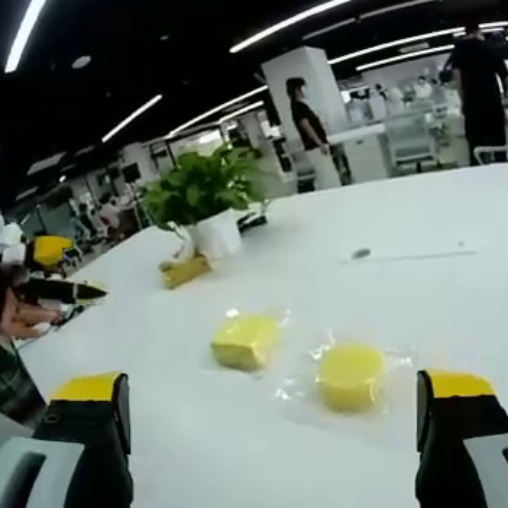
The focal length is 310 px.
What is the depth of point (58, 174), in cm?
502.0
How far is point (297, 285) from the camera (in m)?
0.61
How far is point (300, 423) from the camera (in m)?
0.30
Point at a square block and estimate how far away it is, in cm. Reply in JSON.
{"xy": [245, 339], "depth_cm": 42.6}
